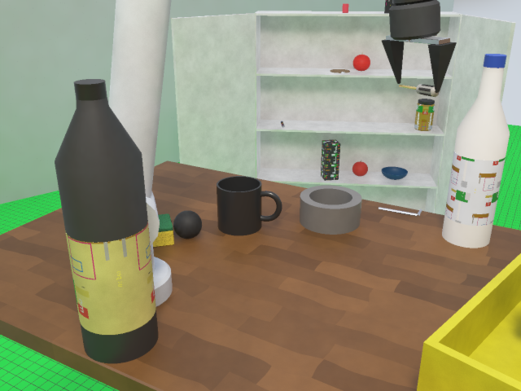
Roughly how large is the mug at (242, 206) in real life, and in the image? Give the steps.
Real span ≈ 10.9 cm
Opposite edges: (217, 206), (282, 206)
Span in the image = 282 - 217 = 65 px
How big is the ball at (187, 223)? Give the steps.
Real span ≈ 4.6 cm
Opposite edges: (187, 210), (187, 238)
Span in the image = 238 - 210 = 28 px
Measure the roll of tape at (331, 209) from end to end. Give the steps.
Real span ≈ 10.5 cm
Opposite edges: (299, 207), (360, 212)
Span in the image = √((360 - 299)² + (212 - 207)²) = 61 px
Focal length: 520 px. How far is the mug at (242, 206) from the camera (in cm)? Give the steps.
Distance = focal length × real span / span in the image = 520 × 10.9 / 65 = 87.2 cm
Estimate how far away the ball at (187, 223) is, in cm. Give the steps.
Distance = focal length × real span / span in the image = 520 × 4.6 / 28 = 85.4 cm
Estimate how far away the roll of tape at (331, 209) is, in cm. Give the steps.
Distance = focal length × real span / span in the image = 520 × 10.5 / 61 = 89.5 cm
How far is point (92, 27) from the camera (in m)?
3.043
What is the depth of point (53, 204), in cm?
300.1
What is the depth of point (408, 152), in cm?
265.9
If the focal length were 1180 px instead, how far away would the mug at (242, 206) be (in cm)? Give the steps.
Distance = focal length × real span / span in the image = 1180 × 10.9 / 65 = 197.9 cm
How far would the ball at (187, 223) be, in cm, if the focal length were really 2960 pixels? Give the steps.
Distance = focal length × real span / span in the image = 2960 × 4.6 / 28 = 486.3 cm
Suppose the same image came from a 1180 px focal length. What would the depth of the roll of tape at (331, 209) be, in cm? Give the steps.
Distance = focal length × real span / span in the image = 1180 × 10.5 / 61 = 203.1 cm
